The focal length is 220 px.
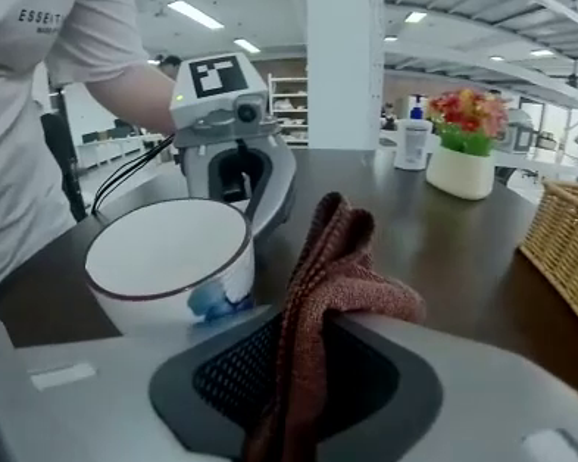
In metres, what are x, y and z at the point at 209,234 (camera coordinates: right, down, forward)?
(-0.038, 0.002, 0.106)

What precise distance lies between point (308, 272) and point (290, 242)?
6.05 inches

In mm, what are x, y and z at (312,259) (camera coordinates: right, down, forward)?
(11, 13, 102)

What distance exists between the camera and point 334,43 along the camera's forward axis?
24.04 inches

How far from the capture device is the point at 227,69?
0.175m

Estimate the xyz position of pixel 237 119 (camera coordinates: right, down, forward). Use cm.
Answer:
(-4.8, -9.8, 18.0)

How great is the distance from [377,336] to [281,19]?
184.54 inches

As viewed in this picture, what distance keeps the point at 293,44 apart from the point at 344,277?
17.994 ft

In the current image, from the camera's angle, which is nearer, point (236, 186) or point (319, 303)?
point (319, 303)

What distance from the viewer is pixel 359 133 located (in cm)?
75.9

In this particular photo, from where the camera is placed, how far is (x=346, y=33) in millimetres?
574

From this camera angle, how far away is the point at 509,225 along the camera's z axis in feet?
0.784

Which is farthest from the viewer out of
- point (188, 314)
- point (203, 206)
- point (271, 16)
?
point (271, 16)

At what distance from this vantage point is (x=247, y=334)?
82 mm

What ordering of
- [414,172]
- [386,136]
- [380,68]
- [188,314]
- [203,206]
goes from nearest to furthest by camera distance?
[188,314], [203,206], [414,172], [380,68], [386,136]

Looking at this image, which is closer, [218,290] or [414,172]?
[218,290]

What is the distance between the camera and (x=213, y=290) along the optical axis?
3.29 inches

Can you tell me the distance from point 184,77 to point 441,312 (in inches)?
12.12

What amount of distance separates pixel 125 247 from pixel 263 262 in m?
0.143

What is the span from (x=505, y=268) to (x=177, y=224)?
0.302 m

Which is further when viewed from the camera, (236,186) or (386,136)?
(386,136)

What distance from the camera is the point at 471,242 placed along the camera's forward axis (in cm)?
22.6

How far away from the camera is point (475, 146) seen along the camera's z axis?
275 mm
